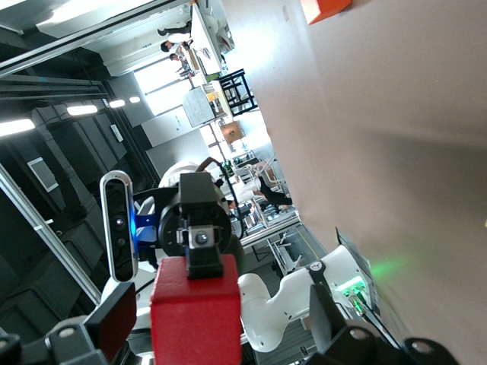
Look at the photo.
What's the distance between the gripper's fingertips and the red block located at (196,312)? Roughly is fine.
Answer:
Close to 4 centimeters.
